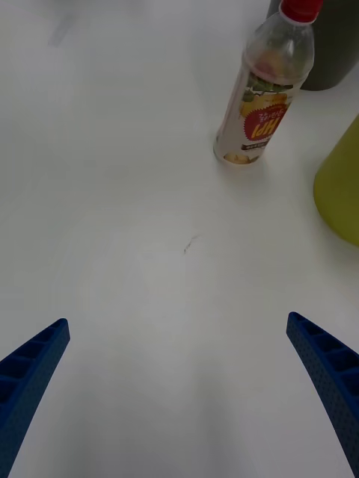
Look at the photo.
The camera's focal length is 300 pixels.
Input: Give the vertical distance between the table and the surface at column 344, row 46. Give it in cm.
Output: ~8.4 centimetres
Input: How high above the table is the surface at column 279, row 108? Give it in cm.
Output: ~10.7 centimetres
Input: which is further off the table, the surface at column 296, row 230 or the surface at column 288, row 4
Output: the surface at column 288, row 4
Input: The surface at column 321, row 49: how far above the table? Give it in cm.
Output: ~7.4 centimetres
